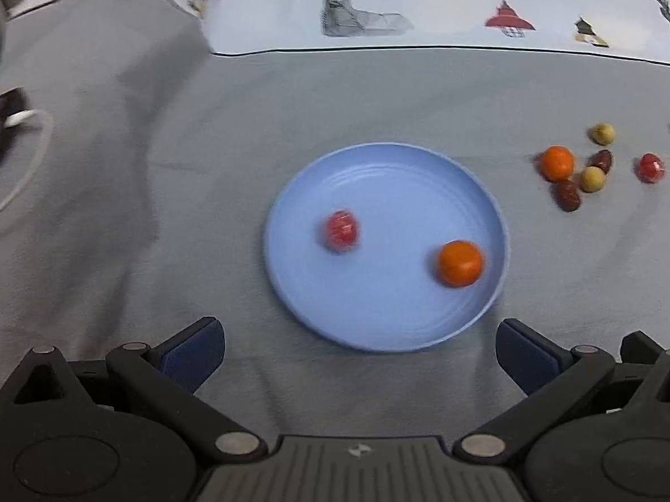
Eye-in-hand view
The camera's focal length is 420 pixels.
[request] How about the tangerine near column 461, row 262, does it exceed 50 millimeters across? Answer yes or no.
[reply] no
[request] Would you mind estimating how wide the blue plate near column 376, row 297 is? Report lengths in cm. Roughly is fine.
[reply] 20 centimeters
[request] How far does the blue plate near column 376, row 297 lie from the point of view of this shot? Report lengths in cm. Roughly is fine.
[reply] 32 centimeters
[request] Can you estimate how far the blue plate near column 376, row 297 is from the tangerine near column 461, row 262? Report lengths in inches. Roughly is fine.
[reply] 3 inches
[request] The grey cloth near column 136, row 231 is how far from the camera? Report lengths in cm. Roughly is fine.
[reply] 33 centimeters
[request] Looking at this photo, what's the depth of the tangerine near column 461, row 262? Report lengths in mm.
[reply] 314 millimeters
